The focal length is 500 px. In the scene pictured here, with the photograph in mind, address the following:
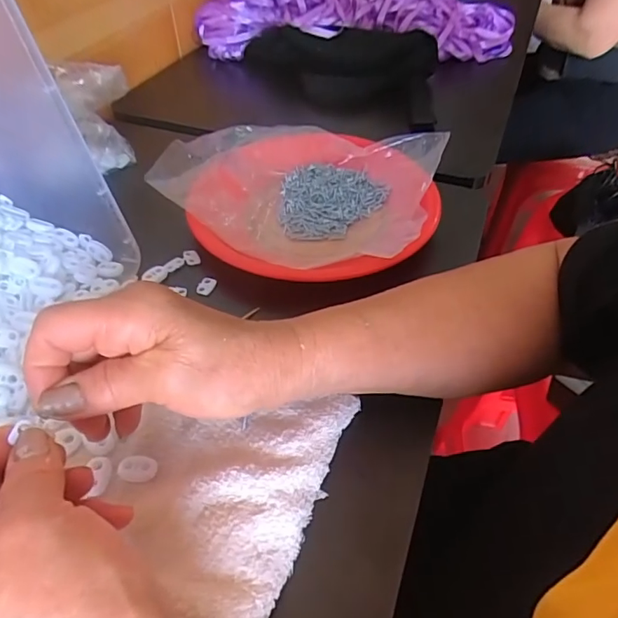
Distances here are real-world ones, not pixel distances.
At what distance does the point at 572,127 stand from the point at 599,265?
0.99 metres

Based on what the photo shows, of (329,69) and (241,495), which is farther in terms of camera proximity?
(329,69)

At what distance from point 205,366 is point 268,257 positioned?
22.4cm

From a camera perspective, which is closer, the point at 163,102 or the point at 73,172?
the point at 73,172

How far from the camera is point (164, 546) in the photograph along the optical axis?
0.26m

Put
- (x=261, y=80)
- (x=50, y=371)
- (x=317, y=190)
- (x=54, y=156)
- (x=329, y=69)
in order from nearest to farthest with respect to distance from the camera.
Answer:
(x=50, y=371), (x=54, y=156), (x=317, y=190), (x=329, y=69), (x=261, y=80)

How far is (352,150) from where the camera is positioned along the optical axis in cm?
53.2

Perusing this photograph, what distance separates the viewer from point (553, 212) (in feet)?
3.12

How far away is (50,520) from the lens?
175 mm

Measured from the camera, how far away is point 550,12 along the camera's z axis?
3.450 ft

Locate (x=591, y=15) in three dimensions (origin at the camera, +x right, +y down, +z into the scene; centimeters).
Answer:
(54.4, -56.7, 96.1)

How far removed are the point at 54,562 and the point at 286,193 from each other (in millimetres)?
399

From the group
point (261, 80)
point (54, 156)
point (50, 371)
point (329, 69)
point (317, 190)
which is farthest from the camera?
point (261, 80)

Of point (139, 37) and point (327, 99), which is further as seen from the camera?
point (139, 37)

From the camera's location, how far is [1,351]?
335 mm

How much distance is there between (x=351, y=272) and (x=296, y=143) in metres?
0.22

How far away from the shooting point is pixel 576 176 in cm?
120.2

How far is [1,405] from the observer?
0.32 meters

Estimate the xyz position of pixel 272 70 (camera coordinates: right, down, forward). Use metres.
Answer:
(-0.050, -0.331, 0.692)

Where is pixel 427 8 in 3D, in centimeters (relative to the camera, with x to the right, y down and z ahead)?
(18.6, -47.5, 78.7)

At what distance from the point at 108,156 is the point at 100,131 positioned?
2.6 centimetres

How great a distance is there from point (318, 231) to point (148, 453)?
250mm

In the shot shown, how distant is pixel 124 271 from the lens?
418mm
